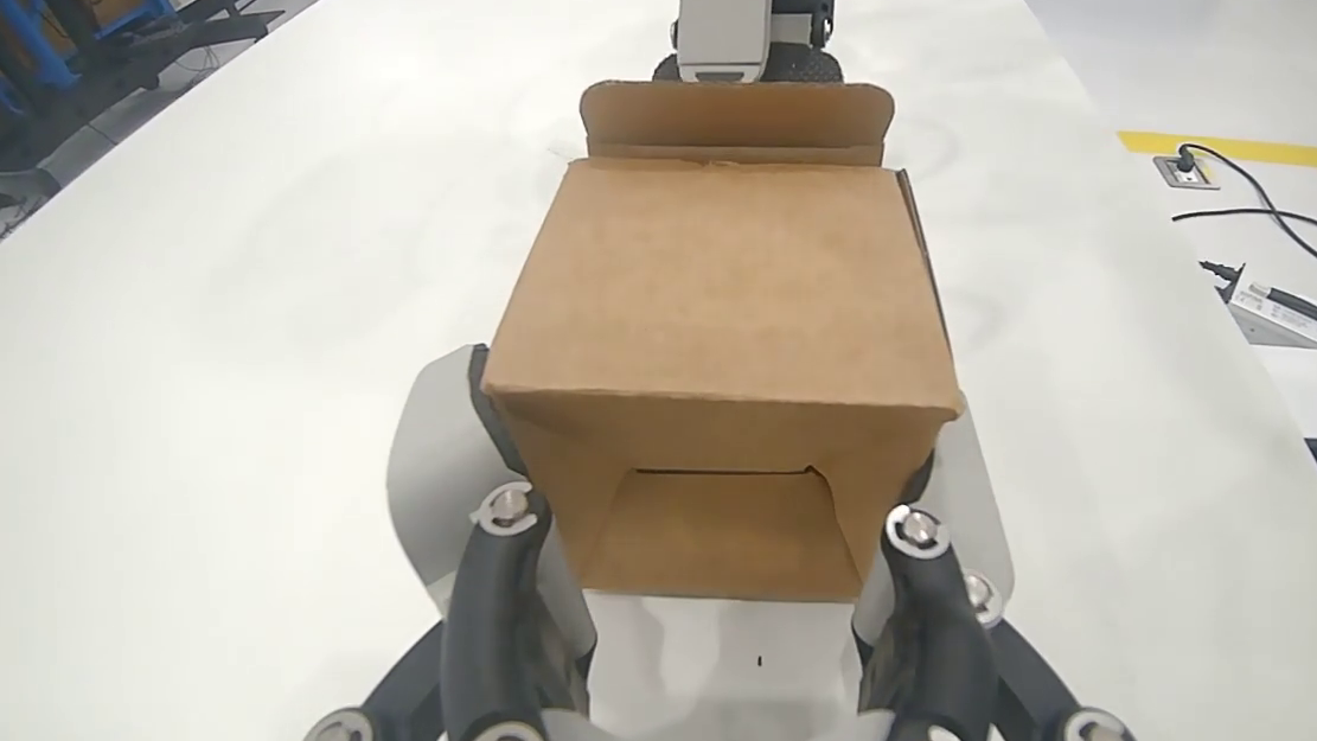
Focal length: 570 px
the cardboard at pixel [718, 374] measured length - 12.3 cm
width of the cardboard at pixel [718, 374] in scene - 7.9 cm
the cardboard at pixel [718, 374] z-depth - 9.2 cm
